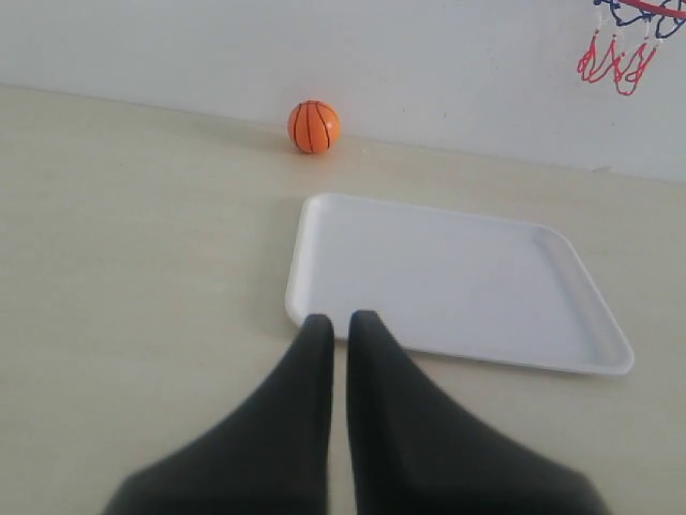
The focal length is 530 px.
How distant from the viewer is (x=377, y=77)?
0.63 meters

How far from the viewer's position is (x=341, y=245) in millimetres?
469

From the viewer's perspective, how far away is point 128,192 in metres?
0.49

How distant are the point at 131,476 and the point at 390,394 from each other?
244 millimetres

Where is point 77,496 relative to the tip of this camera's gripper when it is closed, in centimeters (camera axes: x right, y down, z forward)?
(-13.0, 9.6, 14.1)

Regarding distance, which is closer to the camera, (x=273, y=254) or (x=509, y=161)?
(x=273, y=254)

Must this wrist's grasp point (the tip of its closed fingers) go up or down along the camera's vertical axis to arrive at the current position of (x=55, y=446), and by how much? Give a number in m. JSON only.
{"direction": "down", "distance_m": 0.080}

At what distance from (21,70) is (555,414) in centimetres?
67.5

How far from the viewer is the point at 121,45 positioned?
0.61 m

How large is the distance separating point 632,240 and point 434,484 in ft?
1.93

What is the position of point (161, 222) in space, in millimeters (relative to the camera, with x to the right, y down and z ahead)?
(-156, -10, 461)

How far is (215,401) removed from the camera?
0.32m

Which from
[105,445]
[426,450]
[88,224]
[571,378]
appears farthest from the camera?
[88,224]

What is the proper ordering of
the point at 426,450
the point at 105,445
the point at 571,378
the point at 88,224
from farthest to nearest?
the point at 88,224
the point at 571,378
the point at 105,445
the point at 426,450

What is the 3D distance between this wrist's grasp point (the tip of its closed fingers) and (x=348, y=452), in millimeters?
208

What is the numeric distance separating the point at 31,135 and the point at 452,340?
0.47 m

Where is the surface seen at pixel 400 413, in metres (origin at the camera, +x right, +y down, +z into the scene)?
(0.008, 0.025, 0.075)

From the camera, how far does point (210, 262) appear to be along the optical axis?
0.42m

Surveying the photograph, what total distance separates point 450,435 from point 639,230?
600mm

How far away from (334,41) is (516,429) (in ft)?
1.48

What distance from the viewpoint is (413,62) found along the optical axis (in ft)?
2.03

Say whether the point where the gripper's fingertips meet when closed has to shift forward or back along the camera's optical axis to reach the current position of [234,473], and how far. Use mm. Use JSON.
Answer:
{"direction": "back", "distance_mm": 63}

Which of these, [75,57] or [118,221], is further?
[75,57]

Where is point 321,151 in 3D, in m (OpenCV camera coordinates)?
(-0.023, -0.094, 0.607)

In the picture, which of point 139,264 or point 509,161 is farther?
point 509,161

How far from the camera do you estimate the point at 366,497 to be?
8.7cm

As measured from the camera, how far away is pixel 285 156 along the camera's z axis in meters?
0.60
